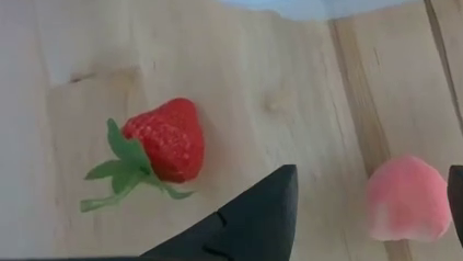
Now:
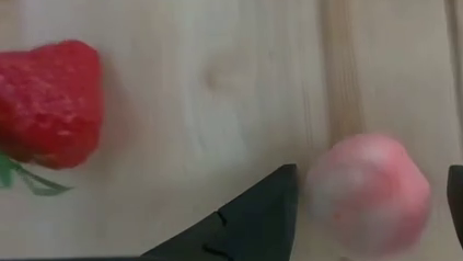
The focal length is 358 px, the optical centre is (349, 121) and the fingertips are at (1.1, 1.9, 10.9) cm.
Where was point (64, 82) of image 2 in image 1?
[180, 124]
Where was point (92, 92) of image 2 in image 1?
[196, 128]
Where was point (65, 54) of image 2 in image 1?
[176, 107]
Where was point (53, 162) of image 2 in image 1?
[182, 177]
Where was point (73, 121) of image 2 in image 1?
[189, 148]
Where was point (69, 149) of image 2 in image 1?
[189, 166]
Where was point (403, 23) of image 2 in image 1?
[399, 43]
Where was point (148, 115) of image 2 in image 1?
[230, 138]
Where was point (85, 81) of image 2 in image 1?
[191, 122]
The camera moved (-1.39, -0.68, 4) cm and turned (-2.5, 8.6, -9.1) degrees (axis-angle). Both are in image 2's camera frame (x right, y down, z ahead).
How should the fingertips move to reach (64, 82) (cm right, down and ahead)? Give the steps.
In image 1: (180, 124)
Lens distortion: small
Without the rotation = (180, 124) rotated by (2.5, -8.6, 9.1) degrees = (112, 74)
Parallax in x = 112 − 64 = 48 px
Pixels from centre = 112 − 349 = -237 px
Depth = (focal length × move right − pixels from centre × move ahead) ÷ parallax = (358 × (-1.39) − (-237) × 4) ÷ 48 = (-497.62 − (-948)) ÷ 48 = 450.38 ÷ 48 = 9.4 cm
Right of the camera = (x − centre x) × depth ÷ focal length = (64 − 349) × 9.4 ÷ 358 = -7.5 cm
Down from the camera = (y − centre y) × depth ÷ focal length = (82 − 121) × 9.4 ÷ 358 = -1.0 cm
From the fingertips = (right, down, depth) − fingertips = (-7.5, -1.0, 9.4) − (1.1, 1.9, 10.9) = (-8.6, -2.9, -1.5) cm
Would the fingertips close on that exact spot? no
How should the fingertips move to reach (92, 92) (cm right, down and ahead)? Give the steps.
In image 1: (196, 128)
Lens distortion: small
Without the rotation = (196, 128) rotated by (2.5, -8.6, 9.1) degrees = (130, 82)
Parallax in x = 130 − 92 = 38 px
Pixels from centre = 130 − 349 = -219 px
Depth = (focal length × move right − pixels from centre × move ahead) ÷ parallax = (358 × (-1.39) − (-219) × 4) ÷ 38 = (-497.62 − (-876)) ÷ 38 = 378.38 ÷ 38 = 10.0 cm
Right of the camera = (x − centre x) × depth ÷ focal length = (92 − 349) × 10.0 ÷ 358 = -7.2 cm
Down from the camera = (y − centre y) × depth ÷ focal length = (92 − 121) × 10.0 ÷ 358 = -0.8 cm
From the fingertips = (right, down, depth) − fingertips = (-7.2, -0.8, 10.0) − (1.1, 1.9, 10.9) = (-8.3, -2.7, -0.9) cm
Would the fingertips close on that exact spot? no
